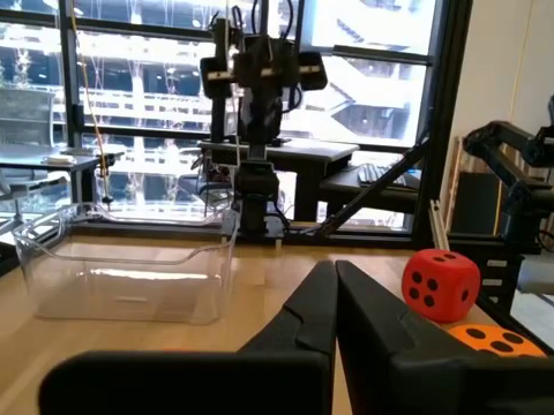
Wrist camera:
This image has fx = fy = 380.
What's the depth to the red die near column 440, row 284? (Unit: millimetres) 488mm
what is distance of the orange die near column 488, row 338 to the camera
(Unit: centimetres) 33cm
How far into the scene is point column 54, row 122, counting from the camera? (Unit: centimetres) 303cm
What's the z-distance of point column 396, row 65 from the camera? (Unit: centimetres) 318cm
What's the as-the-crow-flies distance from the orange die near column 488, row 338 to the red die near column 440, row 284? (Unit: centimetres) 17cm
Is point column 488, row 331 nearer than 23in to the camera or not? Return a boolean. True
